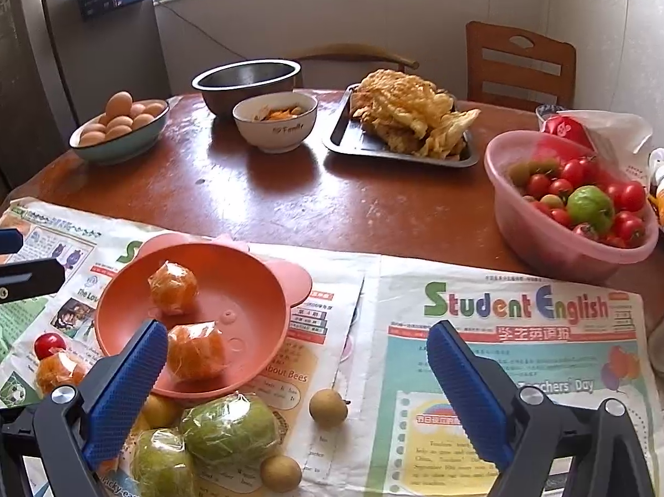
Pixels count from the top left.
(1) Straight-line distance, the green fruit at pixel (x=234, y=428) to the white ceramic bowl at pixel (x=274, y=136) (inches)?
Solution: The distance separating the green fruit at pixel (x=234, y=428) and the white ceramic bowl at pixel (x=274, y=136) is roughly 13.4 inches.
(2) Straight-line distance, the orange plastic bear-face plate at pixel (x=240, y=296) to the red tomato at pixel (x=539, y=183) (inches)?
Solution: The distance separating the orange plastic bear-face plate at pixel (x=240, y=296) and the red tomato at pixel (x=539, y=183) is roughly 12.7 inches.
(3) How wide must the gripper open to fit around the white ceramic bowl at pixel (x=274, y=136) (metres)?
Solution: Side to side, the width of the white ceramic bowl at pixel (x=274, y=136) is about 0.100 metres.
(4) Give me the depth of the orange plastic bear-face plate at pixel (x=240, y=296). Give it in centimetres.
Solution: The distance between the lens and the orange plastic bear-face plate at pixel (x=240, y=296) is 26.5 centimetres.
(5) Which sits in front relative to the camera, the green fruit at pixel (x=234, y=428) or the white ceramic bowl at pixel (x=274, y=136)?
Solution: Comparing the green fruit at pixel (x=234, y=428) with the white ceramic bowl at pixel (x=274, y=136), the nearer to the camera is the green fruit.
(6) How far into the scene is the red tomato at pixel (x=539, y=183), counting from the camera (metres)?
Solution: Seen from the camera, the red tomato at pixel (x=539, y=183) lies at a depth of 0.294 metres.
